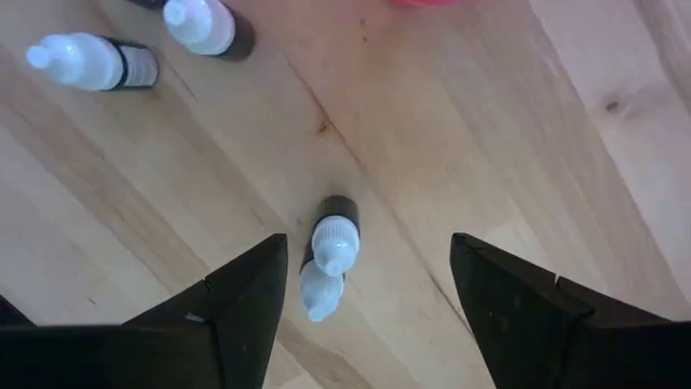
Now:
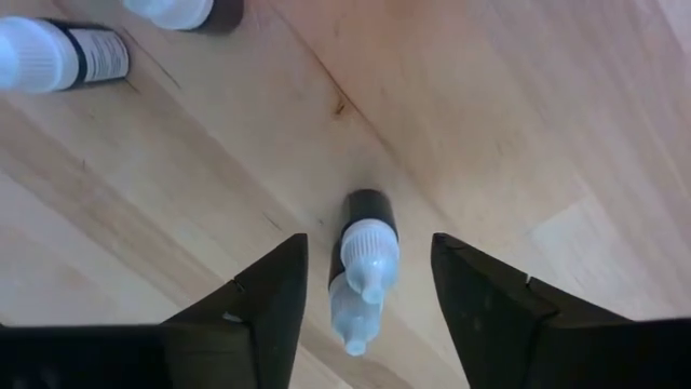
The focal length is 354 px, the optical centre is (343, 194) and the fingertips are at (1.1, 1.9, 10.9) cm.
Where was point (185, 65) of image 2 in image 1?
[202, 82]
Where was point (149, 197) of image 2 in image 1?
[154, 187]
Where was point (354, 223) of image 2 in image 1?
[325, 217]
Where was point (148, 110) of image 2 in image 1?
[165, 115]
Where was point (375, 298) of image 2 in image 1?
[335, 271]
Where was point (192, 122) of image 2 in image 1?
[201, 128]
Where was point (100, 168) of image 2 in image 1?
[116, 158]
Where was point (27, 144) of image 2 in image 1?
[57, 132]
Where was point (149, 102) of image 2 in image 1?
[167, 108]
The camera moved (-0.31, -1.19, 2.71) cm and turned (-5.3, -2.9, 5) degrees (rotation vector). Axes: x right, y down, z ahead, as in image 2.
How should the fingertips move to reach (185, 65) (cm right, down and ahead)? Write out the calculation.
Match in image 1: (202, 82)
Lens distortion: small
Without the rotation = (202, 82) rotated by (5.3, 2.9, -5) degrees = (207, 60)
Disparity in x = 207 - 185 = 22 px
Pixels from centre = 207 - 343 = -136 px
Depth = (focal length * move right - pixels from centre * move ahead) / disparity = (354 * (-0.31) - (-136) * 2.71) / 22 = (-109.74 - (-368.56)) / 22 = 258.82 / 22 = 11.8 cm
Right of the camera = (x - centre x) * depth / focal length = (185 - 343) * 11.8 / 354 = -5.3 cm
Down from the camera = (y - centre y) * depth / focal length = (65 - 194) * 11.8 / 354 = -4.3 cm
Offset = (right, down, depth) - fingertips = (-5.3, -4.3, 11.8) - (1.1, 1.9, 10.9) = (-6.4, -6.2, 0.9) cm
Between the fingers? no
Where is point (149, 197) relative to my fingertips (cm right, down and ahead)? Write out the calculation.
Match in image 1: (154, 187)
Lens distortion: small
Without the rotation = (154, 187) rotated by (5.3, 2.9, -5) degrees = (174, 170)
Disparity in y = 170 - 197 = -27 px
Pixels from centre = 170 - 194 = -24 px
Depth = (focal length * move down - pixels from centre * move ahead) / disparity = (354 * (-1.19) - (-24) * 2.71) / (-27) = (-421.26 - (-65.04)) / (-27) = -356.22 / (-27) = 13.2 cm
Right of the camera = (x - centre x) * depth / focal length = (149 - 343) * 13.2 / 354 = -7.2 cm
Down from the camera = (y - centre y) * depth / focal length = (197 - 194) * 13.2 / 354 = 0.1 cm
Offset = (right, down, depth) - fingertips = (-7.2, 0.1, 13.2) - (1.1, 1.9, 10.9) = (-8.3, -1.8, 2.3) cm
Between the fingers? no
